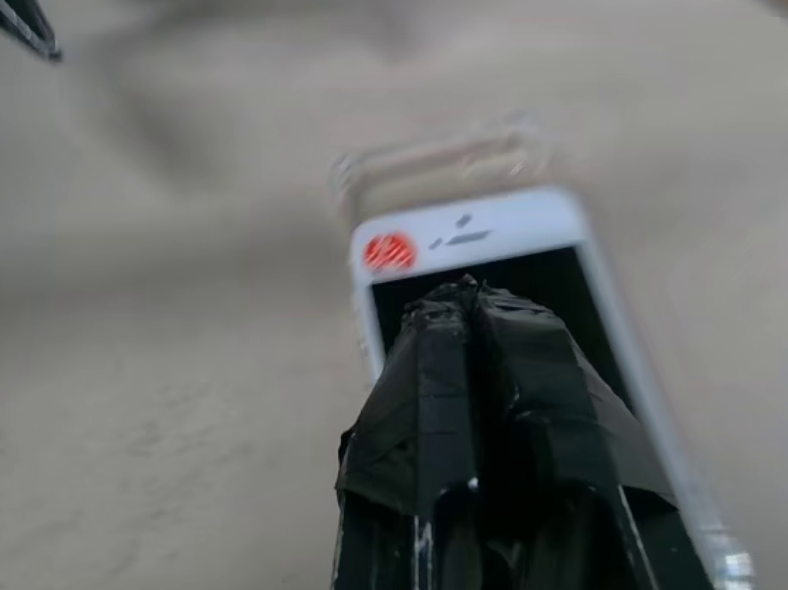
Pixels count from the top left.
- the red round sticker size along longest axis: 1.3 cm
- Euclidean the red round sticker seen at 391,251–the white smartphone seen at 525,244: 3.4 cm
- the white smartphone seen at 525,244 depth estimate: 14.0 cm
